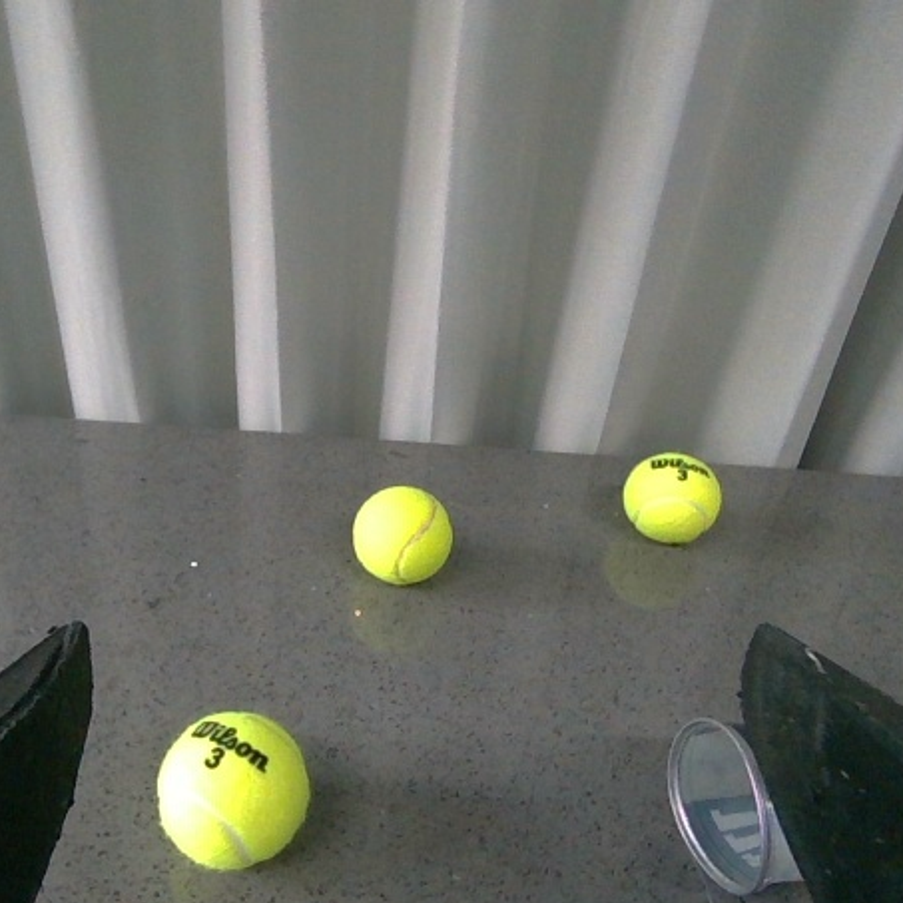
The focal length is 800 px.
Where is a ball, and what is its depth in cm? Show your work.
Pixel: (234, 788)
Opposite edges: (234, 712), (234, 870)
Apparent size = 870 - 712 = 158 px
True size ≈ 6.6 cm
Distance from the camera = focal length × true size / apparent size = 800 × 6.6 / 158 = 33.4 cm
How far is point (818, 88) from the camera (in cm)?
56.7
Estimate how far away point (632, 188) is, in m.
0.60
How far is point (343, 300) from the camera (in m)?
0.68
